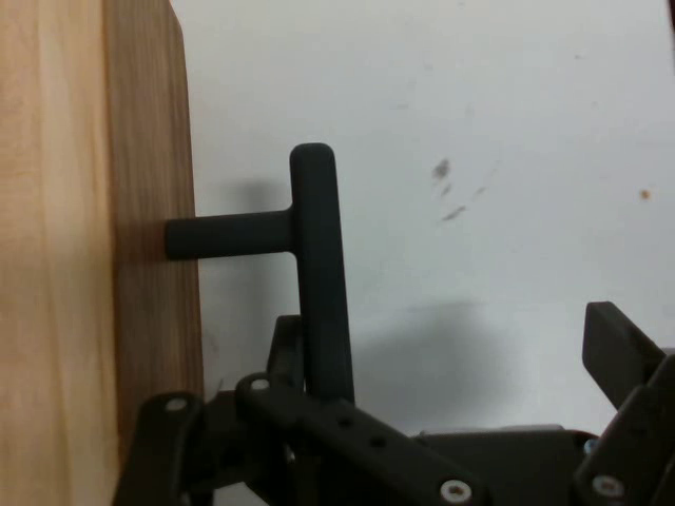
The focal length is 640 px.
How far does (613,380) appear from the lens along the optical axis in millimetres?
165

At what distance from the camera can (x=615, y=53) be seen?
0.276m

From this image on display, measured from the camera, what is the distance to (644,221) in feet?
0.876

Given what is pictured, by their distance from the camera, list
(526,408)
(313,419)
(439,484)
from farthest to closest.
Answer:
(526,408) → (313,419) → (439,484)

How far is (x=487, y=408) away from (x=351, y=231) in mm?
91

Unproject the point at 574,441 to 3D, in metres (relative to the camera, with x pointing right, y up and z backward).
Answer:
(0.042, -0.034, -0.114)

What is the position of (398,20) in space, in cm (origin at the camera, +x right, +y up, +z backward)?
(2.6, 10.1, -27.9)

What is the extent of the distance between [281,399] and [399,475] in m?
0.037

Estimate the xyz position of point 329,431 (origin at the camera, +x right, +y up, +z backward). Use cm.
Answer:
(-0.2, -3.2, -11.2)

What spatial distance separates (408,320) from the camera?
263 millimetres

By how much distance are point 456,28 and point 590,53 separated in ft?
0.191

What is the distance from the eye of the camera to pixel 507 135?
0.272 m

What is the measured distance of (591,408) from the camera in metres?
0.258

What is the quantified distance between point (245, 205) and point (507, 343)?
12.3 centimetres

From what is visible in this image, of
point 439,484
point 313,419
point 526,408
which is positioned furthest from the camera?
point 526,408

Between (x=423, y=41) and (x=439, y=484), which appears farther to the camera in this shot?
(x=423, y=41)

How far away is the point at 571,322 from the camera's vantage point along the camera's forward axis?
26.2 cm

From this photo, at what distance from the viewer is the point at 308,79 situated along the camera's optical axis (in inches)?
10.85

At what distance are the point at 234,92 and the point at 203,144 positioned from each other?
0.089ft

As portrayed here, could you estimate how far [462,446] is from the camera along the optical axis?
114 millimetres

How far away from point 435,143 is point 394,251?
0.162 feet

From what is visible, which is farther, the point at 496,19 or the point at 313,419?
the point at 496,19
